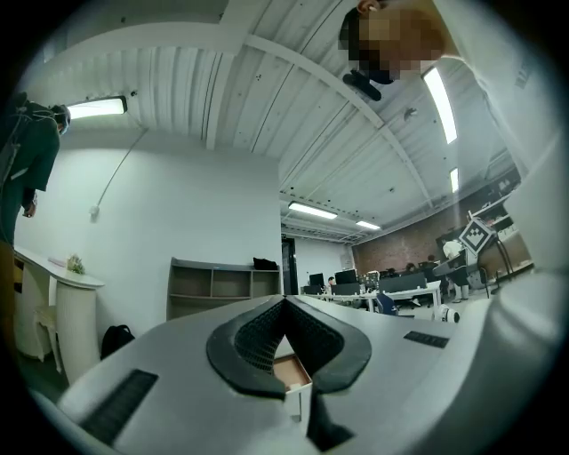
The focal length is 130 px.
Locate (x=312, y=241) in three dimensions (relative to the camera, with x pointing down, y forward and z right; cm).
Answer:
(56.7, 503.6, 111.4)

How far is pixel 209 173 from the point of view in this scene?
1.32 meters

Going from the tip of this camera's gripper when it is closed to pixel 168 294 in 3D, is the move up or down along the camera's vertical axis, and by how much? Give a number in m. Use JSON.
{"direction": "down", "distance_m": 0.423}

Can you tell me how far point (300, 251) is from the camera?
15.294 feet

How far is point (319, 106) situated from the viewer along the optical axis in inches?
47.24

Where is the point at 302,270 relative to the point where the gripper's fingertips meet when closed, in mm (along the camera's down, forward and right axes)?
(1452, 4280, 646)

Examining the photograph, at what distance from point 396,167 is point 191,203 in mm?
3296

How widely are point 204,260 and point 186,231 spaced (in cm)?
30.5

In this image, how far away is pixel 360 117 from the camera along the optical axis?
4.175 ft

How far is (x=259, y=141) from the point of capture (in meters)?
1.64

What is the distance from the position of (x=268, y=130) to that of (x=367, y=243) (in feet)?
18.24

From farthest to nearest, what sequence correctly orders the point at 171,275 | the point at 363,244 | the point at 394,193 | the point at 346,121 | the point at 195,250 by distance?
the point at 363,244, the point at 394,193, the point at 346,121, the point at 195,250, the point at 171,275

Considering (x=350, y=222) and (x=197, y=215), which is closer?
(x=197, y=215)

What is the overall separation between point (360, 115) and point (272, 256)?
2021 mm

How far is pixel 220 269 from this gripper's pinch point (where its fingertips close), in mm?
1025

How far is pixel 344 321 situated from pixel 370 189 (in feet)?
10.92

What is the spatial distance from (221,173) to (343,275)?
10.065 ft

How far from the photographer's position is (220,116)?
1239 millimetres

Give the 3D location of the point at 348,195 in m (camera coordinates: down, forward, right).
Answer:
(-0.712, 2.870, 1.494)

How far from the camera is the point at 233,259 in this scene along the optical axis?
3.716 feet

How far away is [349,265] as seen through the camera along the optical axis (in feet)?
16.87

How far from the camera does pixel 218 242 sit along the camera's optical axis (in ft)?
3.68

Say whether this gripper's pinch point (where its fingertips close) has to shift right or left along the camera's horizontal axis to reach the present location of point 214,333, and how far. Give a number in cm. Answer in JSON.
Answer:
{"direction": "left", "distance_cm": 4.3}

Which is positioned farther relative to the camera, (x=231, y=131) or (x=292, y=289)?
(x=292, y=289)

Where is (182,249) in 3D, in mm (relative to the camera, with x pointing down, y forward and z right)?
(189, 949, -840)

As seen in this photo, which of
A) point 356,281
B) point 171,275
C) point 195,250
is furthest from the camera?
point 356,281

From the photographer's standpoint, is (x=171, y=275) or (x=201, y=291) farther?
(x=201, y=291)
